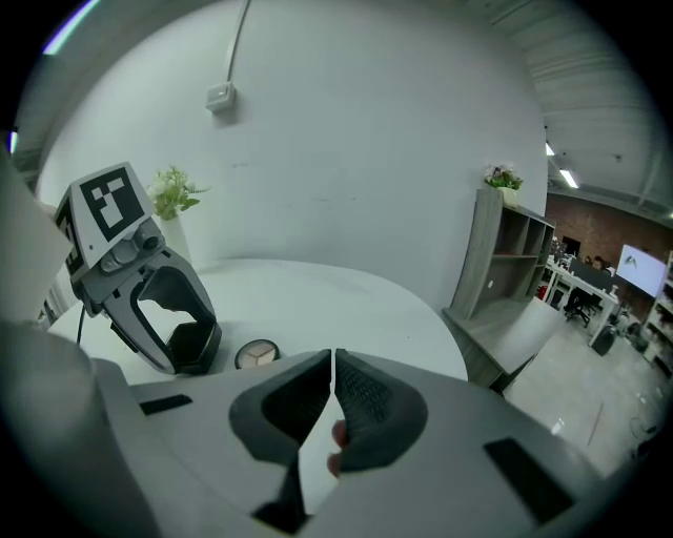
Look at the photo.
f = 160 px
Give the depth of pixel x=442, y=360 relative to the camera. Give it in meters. It's 0.149 meters away.
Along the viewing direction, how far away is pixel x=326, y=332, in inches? Its depth is about 8.1 inches.
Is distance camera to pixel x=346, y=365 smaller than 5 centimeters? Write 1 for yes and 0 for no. 0
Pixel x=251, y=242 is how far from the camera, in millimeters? About 509 millimeters.
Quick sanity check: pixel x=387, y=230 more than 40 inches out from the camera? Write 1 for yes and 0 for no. 0
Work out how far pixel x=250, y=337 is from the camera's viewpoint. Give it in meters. The camera is 0.192 meters from pixel x=250, y=337.
